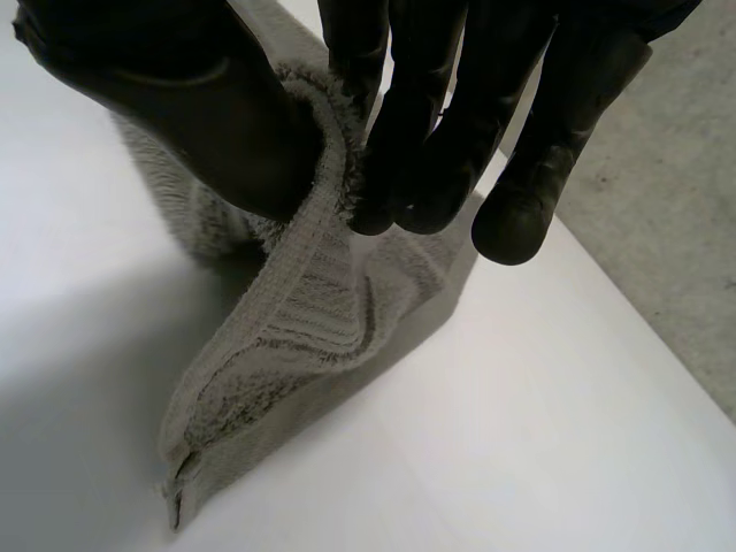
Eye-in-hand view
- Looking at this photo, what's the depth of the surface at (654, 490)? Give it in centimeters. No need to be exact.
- 34 centimeters
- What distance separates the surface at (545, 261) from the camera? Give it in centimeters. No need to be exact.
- 50 centimeters
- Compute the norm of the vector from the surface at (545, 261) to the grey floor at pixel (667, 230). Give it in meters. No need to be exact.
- 0.22 meters
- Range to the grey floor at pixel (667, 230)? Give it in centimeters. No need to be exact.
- 59 centimeters
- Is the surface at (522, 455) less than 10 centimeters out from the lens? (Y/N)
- N
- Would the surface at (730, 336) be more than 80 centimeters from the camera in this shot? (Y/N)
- N
